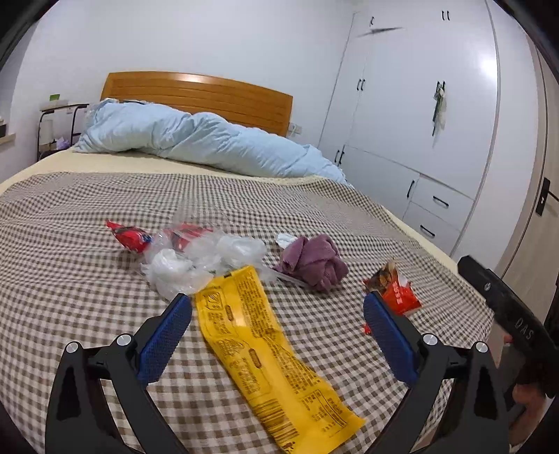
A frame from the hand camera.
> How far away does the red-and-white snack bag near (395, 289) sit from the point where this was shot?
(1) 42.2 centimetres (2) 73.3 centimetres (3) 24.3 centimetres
3
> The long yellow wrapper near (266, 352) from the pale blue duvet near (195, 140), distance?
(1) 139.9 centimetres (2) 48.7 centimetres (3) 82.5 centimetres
3
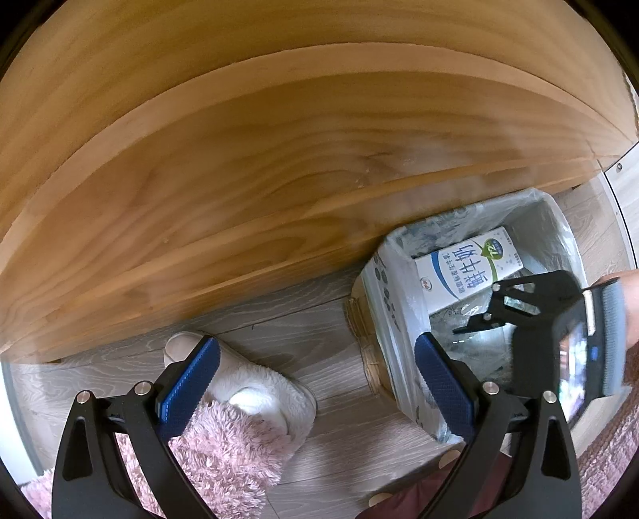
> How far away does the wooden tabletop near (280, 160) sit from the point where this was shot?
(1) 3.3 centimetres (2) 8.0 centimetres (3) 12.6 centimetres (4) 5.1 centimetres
2
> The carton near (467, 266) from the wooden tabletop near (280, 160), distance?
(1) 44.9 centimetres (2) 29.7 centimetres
2
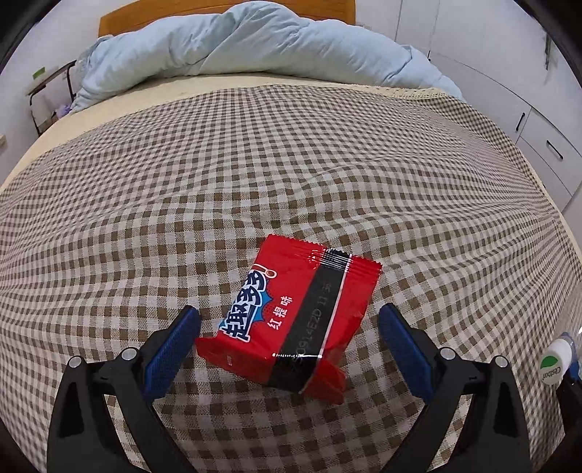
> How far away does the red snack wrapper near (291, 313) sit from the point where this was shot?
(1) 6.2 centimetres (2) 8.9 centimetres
2
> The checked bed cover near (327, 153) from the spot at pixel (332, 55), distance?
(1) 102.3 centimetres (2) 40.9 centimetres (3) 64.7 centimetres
2
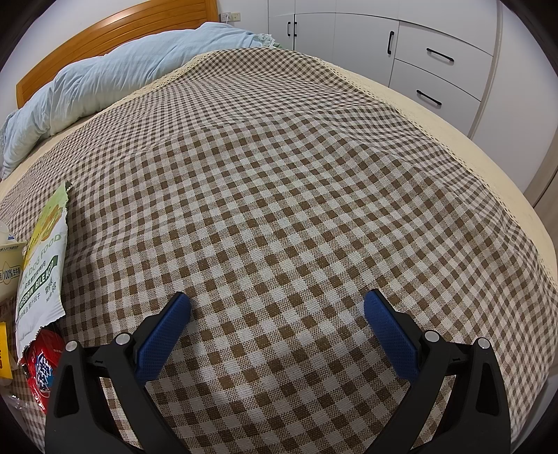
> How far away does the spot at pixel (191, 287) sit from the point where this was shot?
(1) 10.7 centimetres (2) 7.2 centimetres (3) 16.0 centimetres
1
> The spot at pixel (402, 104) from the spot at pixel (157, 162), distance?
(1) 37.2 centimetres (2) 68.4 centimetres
1
